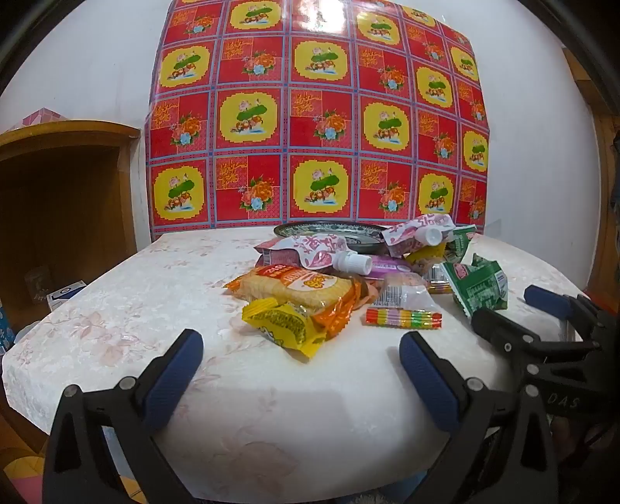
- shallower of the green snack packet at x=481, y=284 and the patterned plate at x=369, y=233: The green snack packet.
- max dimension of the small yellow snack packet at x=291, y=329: 4.4 cm.
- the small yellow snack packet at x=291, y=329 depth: 11.4 cm.
